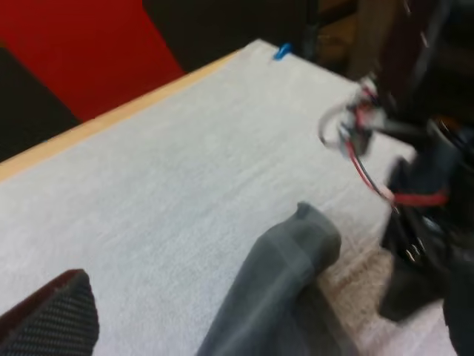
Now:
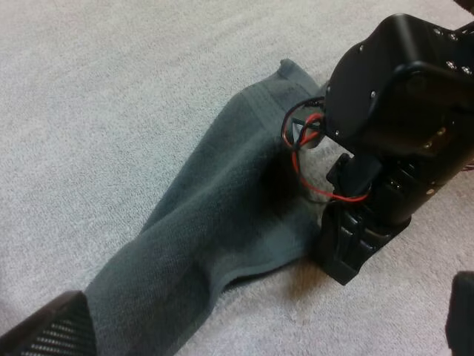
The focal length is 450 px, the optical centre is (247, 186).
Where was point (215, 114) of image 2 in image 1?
[243, 256]
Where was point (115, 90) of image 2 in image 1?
[155, 245]
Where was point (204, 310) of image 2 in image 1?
out of view
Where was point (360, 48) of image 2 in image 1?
moved
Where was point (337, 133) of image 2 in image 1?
moved
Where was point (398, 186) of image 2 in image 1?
moved
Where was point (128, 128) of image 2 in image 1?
[168, 278]
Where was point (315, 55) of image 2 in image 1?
[326, 191]
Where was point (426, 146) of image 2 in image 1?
moved
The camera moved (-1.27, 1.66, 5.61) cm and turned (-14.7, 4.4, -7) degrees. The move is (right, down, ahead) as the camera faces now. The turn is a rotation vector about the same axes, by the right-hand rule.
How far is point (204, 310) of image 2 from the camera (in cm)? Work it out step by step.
Match in image 1: out of view, so can't triangulate
Estimated depth ~ 35.2 cm
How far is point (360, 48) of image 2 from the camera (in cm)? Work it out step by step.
Match in image 1: it moved, so can't triangulate
Estimated depth ~ 24.0 cm
